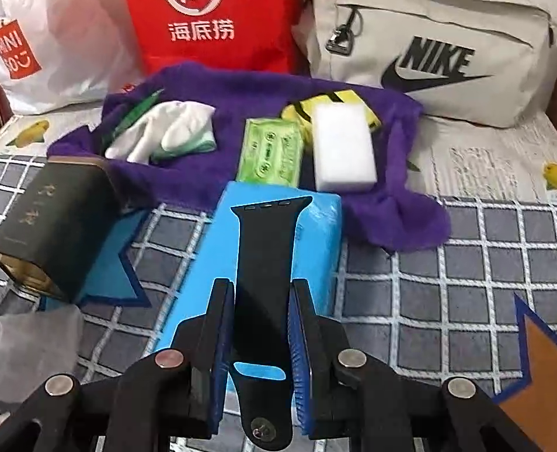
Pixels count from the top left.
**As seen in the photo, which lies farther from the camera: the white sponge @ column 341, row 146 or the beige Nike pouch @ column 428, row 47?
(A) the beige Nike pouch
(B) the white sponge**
A

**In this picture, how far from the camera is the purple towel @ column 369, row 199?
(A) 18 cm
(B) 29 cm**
B

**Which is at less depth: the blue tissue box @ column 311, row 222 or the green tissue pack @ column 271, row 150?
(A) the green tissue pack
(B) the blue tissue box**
B

